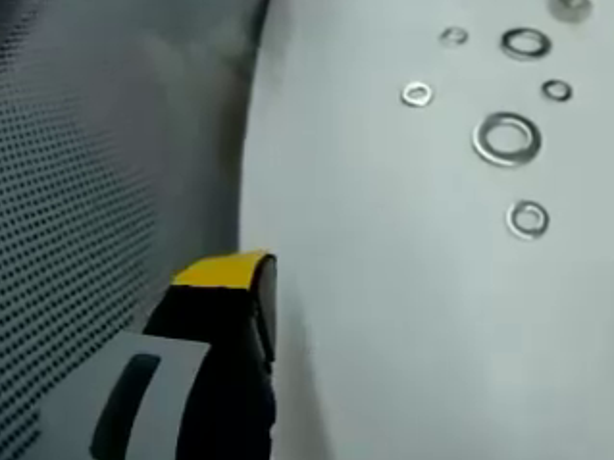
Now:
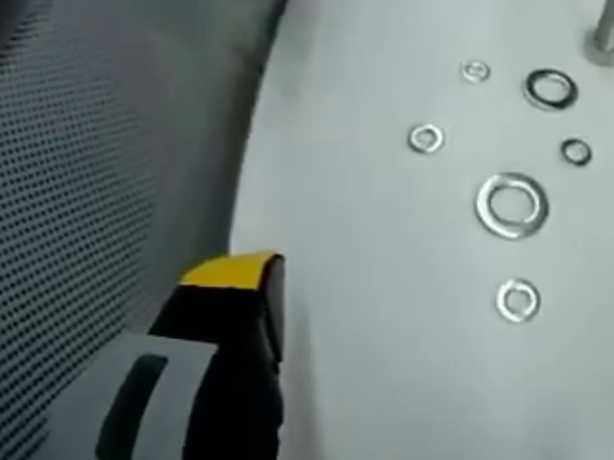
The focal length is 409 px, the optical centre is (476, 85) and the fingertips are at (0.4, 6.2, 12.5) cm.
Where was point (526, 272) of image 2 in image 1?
[529, 194]
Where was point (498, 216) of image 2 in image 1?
[494, 149]
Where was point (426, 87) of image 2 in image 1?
[411, 53]
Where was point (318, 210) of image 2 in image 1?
[323, 169]
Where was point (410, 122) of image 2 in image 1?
[401, 82]
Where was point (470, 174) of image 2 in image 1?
[462, 118]
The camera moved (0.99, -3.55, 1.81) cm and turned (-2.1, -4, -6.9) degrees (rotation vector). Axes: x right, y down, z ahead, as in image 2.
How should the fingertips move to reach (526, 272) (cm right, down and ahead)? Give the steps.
Match in image 1: (529, 194)
Lens distortion: too large to triangulate
Depth by eye ≈ 16.9 cm
Right of the camera ≈ 2.2 cm
Down from the camera ≈ 8.4 cm
Offset = (right, down, depth) − fingertips = (2.2, 8.4, 16.9) − (0.4, 6.2, 12.5) = (1.8, 2.2, 4.4) cm
Between the fingers? no
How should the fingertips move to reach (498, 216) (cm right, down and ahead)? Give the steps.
Match in image 1: (494, 149)
Lens distortion: small
Corrected for the turn = (494, 149) rotated by (2.1, 4, 6.9) degrees = (516, 137)
Disparity in y = 137 − 216 = -79 px
Pixels from centre = 137 − 85 = 52 px
Depth = (focal length × move down − pixels from centre × move ahead) ÷ disparity = (409 × (-3.55) − 52 × 1.81) ÷ (-79) = (-1451.95 − 94.12) ÷ (-79) = -1546.07 ÷ (-79) = 19.6 cm
Right of the camera ≈ 1.1 cm
Down from the camera ≈ 6.4 cm
Offset = (right, down, depth) − fingertips = (1.1, 6.4, 19.6) − (0.4, 6.2, 12.5) = (0.7, 0.2, 7.1) cm
Between the fingers? no
